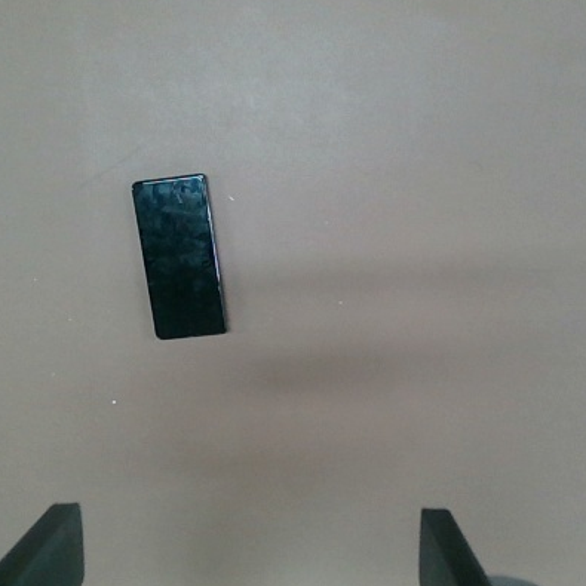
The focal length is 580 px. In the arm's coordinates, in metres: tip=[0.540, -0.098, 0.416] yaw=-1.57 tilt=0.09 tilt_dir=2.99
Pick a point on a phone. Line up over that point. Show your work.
Phone: at (174, 212)
Spot straight below the gripper: (285, 284)
Offset right in the image ~ -0.107 m
Offset up in the image ~ 0.072 m
Image right, in the arm's axes = (cos(yaw), sin(yaw)) = (cos(-1.57), sin(-1.57)) = (0.001, -1.000)
Image up, in the arm's axes = (-sin(yaw), cos(yaw)) = (1.000, 0.001)
Move = offset right * image right + offset up * image up = -0.107 * (0.001, -1.000) + 0.072 * (1.000, 0.001) = (0.072, 0.107) m
Goal = tip + move = (0.540, -0.098) + (0.072, 0.107) = (0.612, 0.009) m
Length of the move = sqrt(0.072**2 + 0.107**2) = 0.129 m
Lined up before moving (within 0.02 m)? 0.129 >= 0.02, so no
